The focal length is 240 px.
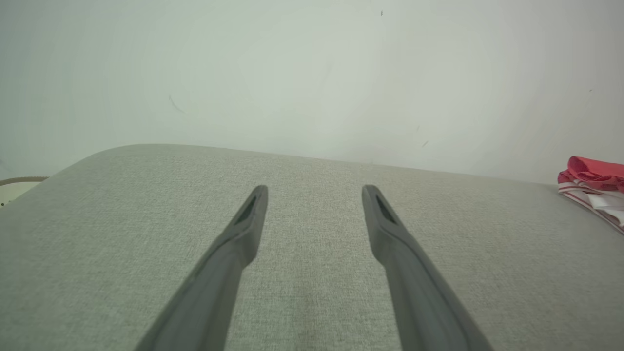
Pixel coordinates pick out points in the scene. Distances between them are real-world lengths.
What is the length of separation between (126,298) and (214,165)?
0.593ft

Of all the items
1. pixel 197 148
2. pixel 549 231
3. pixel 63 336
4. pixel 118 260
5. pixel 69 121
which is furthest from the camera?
pixel 69 121

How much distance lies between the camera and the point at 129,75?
43.4cm

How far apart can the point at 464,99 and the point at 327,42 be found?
0.312 meters

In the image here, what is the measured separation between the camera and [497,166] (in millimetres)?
567

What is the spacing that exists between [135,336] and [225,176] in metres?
0.175

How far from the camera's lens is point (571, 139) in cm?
54.2

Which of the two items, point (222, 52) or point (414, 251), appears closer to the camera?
point (414, 251)

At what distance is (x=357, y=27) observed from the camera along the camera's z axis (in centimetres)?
41.9

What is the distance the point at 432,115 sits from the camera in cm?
50.2

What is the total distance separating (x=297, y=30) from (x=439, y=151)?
1.317 feet

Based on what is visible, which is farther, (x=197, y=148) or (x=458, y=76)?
(x=458, y=76)

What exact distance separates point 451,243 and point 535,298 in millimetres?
71

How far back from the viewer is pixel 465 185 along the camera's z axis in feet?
1.156

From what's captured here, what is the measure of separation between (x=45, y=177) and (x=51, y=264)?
0.551 meters

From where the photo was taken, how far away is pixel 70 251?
6.70 inches

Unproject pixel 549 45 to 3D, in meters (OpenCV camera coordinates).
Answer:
(0.488, -0.253, 0.444)

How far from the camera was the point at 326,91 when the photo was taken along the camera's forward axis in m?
0.466

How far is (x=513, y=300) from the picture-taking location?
6.87 inches

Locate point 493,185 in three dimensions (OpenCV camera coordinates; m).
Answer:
(0.296, 0.026, 0.372)

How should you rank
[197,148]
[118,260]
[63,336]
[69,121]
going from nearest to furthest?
[63,336]
[118,260]
[197,148]
[69,121]

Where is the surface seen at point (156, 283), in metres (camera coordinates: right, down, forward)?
(-0.102, 0.076, 0.156)
